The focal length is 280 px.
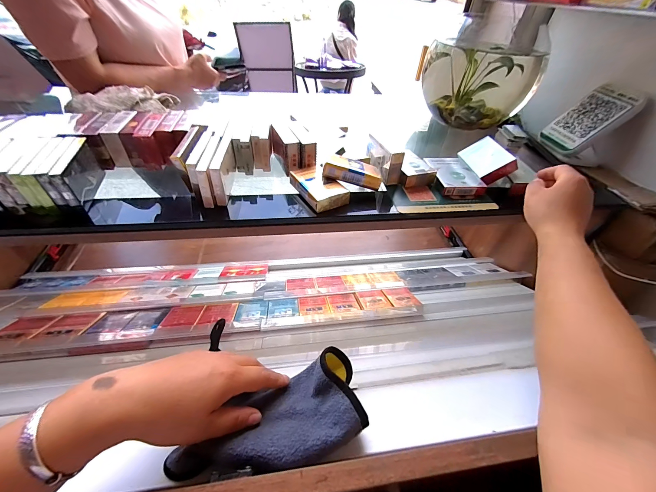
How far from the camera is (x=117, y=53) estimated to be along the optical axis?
0.62 m

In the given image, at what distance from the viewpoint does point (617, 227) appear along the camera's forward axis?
0.49 meters

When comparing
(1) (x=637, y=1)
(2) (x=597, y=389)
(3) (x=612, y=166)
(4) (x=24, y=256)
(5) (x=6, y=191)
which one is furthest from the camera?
(4) (x=24, y=256)

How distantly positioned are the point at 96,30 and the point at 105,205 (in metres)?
0.46

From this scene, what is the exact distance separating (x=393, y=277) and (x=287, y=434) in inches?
18.13

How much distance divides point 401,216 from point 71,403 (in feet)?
1.24

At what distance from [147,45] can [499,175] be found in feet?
2.67

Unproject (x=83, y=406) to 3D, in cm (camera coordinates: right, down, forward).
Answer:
(-16.4, 10.8, 18.6)

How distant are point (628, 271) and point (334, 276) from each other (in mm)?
539

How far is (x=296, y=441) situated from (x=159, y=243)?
85.4cm

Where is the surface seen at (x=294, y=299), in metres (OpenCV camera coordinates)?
(-0.065, 0.104, 0.541)

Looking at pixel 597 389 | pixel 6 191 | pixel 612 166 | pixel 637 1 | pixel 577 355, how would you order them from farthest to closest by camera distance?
pixel 612 166 > pixel 637 1 > pixel 6 191 > pixel 577 355 > pixel 597 389

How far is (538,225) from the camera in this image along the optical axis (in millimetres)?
337

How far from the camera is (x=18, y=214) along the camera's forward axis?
34.2 cm

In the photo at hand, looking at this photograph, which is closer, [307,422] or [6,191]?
[307,422]

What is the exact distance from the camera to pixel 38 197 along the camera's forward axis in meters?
0.34

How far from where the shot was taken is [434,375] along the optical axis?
1.181 ft

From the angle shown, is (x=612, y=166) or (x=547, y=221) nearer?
(x=547, y=221)

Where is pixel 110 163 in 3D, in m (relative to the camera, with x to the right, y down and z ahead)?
(-0.332, -0.127, 0.425)

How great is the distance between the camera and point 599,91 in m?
0.55

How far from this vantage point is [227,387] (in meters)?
0.23

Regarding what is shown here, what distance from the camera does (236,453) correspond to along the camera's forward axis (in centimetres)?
23.1
